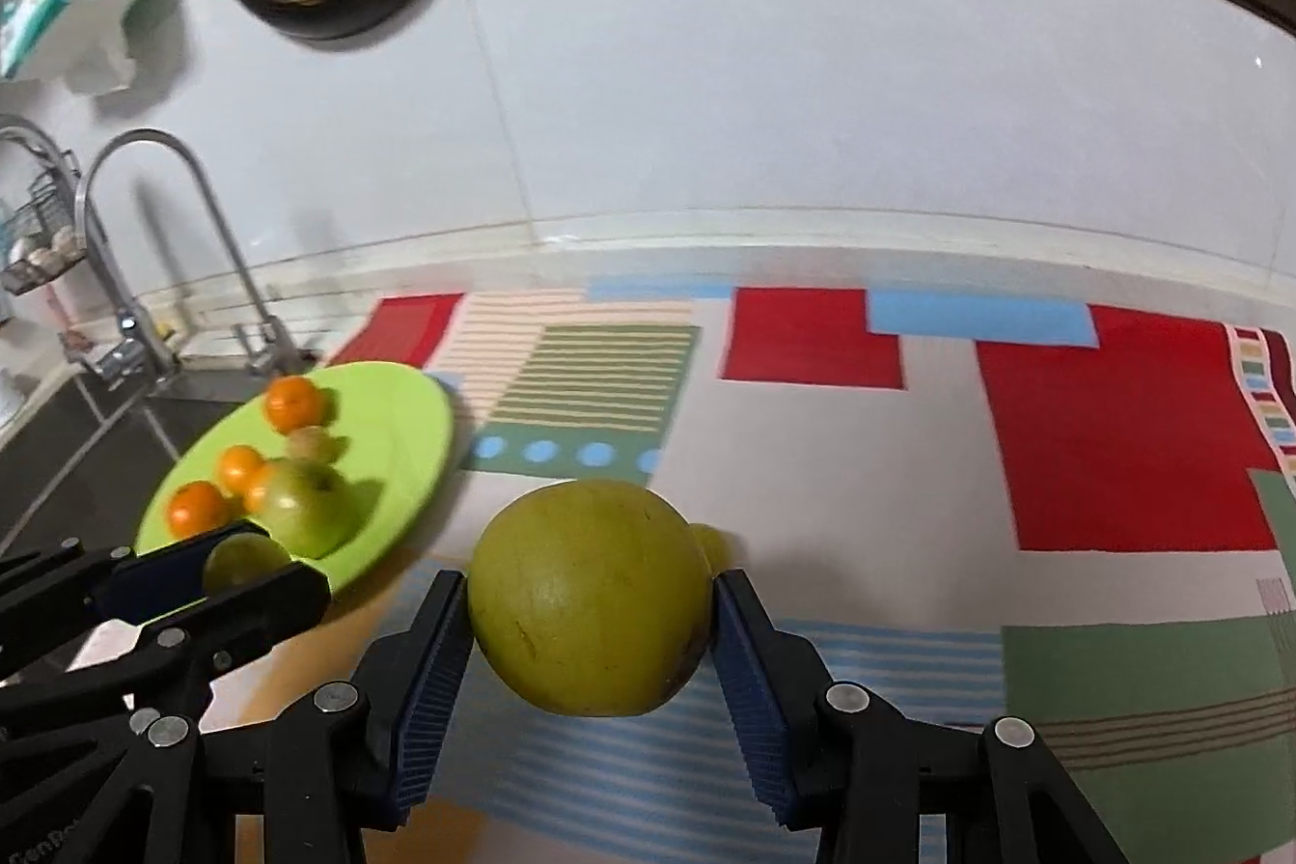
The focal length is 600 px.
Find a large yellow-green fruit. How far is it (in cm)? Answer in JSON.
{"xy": [589, 584], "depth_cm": 9.8}
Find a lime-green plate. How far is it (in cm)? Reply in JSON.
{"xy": [390, 409], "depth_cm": 35.1}
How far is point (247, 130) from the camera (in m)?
0.432
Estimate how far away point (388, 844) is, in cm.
16.3
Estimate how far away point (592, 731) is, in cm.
18.9
